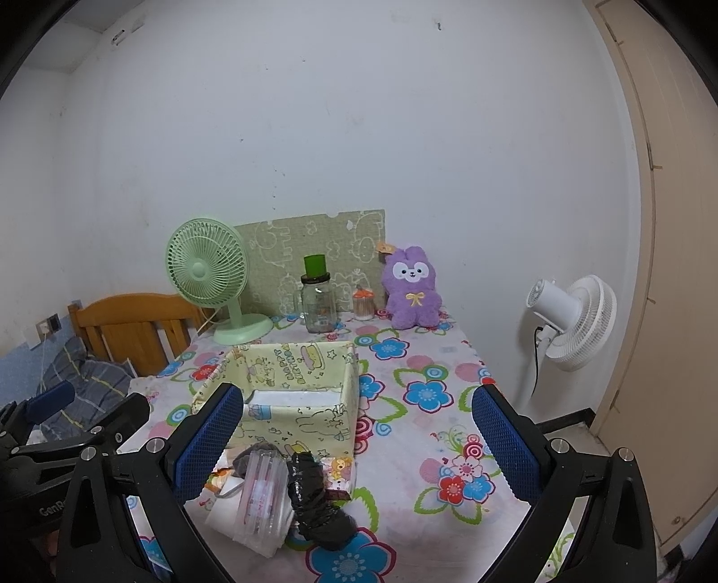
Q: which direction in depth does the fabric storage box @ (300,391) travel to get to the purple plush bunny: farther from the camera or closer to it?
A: Farther
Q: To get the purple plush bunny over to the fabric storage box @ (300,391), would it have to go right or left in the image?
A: Left
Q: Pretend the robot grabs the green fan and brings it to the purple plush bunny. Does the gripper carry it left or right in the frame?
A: Right
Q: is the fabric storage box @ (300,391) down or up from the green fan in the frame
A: Down
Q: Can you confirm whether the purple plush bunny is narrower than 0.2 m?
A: Yep
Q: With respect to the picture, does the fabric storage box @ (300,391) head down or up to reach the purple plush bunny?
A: Up
